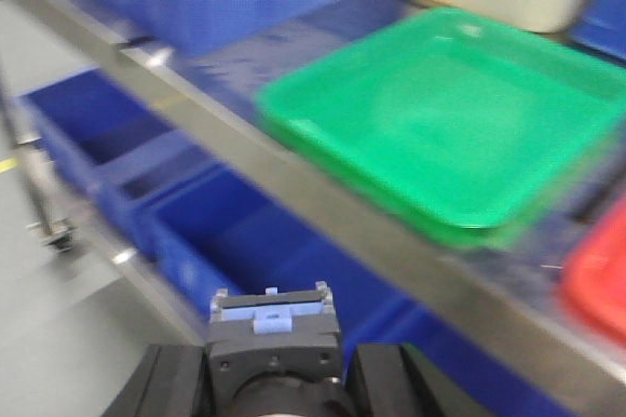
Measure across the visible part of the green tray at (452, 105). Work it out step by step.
Physical size ≈ 25.5 cm
Endpoints: (358, 43), (567, 182)
Apparent size = √((567 − 358)² + (182 − 43)²) = 251 px
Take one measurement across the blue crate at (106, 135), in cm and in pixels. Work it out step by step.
Physical size ≈ 24.2 cm
Endpoints: (75, 76), (126, 173)
Apparent size = √((126 − 75)² + (173 − 76)²) = 110 px
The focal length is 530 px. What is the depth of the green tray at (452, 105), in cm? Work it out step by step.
Depth = focal length × physical size ÷ apparent size = 530 × 25.5 ÷ 251 = 53.8 cm
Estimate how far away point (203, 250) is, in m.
1.057
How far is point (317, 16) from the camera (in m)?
0.691
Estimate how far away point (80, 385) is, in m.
1.291
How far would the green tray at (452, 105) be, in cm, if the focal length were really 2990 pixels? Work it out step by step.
Depth = focal length × physical size ÷ apparent size = 2990 × 25.5 ÷ 251 = 303.8 cm
